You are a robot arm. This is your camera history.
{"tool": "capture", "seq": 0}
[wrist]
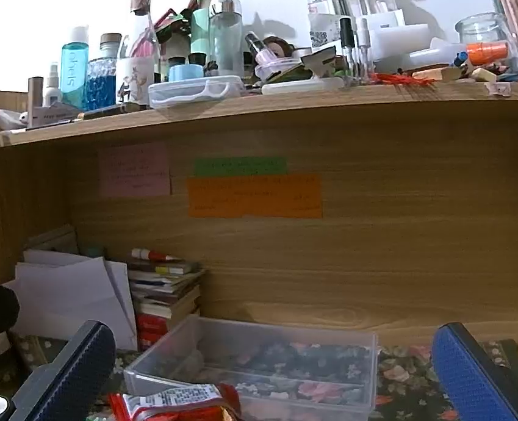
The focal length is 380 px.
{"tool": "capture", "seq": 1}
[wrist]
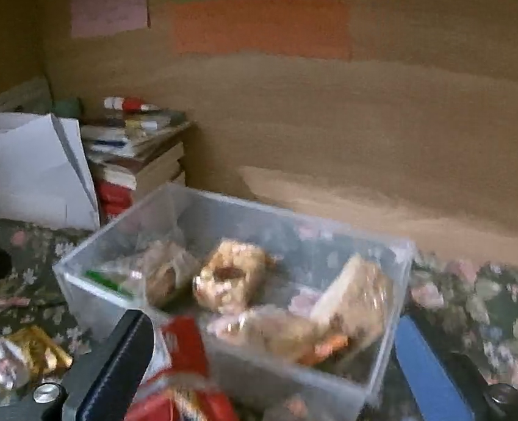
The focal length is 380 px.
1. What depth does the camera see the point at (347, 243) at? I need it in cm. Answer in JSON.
{"value_cm": 32.1}
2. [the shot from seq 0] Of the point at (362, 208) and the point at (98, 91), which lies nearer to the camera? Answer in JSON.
{"value": "point at (98, 91)"}
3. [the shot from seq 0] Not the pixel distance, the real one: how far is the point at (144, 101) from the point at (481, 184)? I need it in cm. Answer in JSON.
{"value_cm": 43.4}
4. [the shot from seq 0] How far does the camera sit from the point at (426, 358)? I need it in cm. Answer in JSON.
{"value_cm": 45.9}
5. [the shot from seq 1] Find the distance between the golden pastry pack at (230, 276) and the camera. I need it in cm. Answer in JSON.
{"value_cm": 32.2}
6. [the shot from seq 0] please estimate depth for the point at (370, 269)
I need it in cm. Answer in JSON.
{"value_cm": 51.3}
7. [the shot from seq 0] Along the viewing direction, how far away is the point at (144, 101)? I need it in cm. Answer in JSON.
{"value_cm": 38.1}
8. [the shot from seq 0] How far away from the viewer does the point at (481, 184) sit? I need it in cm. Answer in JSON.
{"value_cm": 44.7}
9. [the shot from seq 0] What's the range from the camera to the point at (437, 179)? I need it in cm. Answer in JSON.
{"value_cm": 46.5}
